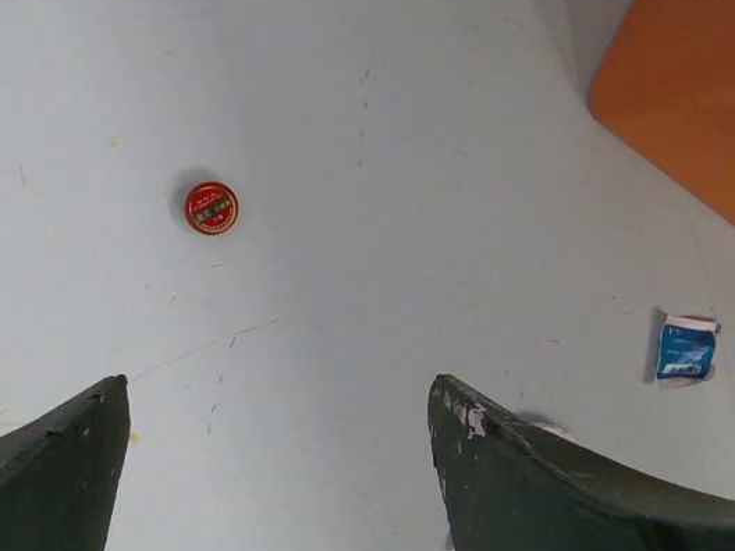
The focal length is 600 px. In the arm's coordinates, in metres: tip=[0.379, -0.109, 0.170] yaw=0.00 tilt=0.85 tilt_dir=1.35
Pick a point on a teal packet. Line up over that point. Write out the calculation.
Teal packet: at (689, 334)
Going straight down, the gripper lands at: (205, 337)
Gap right in the image ≈ 0.309 m
Gap up in the image ≈ -0.007 m
Image right, in the arm's axes = (cos(yaw), sin(yaw)) = (cos(0.00), sin(0.00)) = (1.000, 0.000)
Image up, in the arm's axes = (-sin(yaw), cos(yaw)) = (0.000, 1.000)
Move = gap right * image right + gap up * image up = 0.309 * (1.000, 0.000) + (-0.007) * (0.000, 1.000) = (0.309, -0.007) m
New position = tip + move = (0.379, -0.109) + (0.309, -0.007) = (0.688, -0.116) m
Length of the move = sqrt(0.309^2 + (-0.007)^2) = 0.309 m
Lined up before the move (within 0.02 m)? 0.309 >= 0.02, so no
